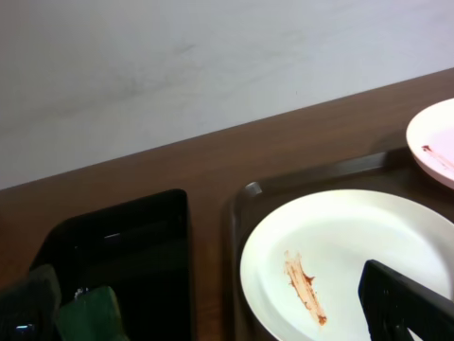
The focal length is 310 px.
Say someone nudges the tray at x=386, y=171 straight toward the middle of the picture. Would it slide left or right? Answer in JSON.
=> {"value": "left"}
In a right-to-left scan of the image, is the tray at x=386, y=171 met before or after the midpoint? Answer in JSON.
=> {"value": "before"}
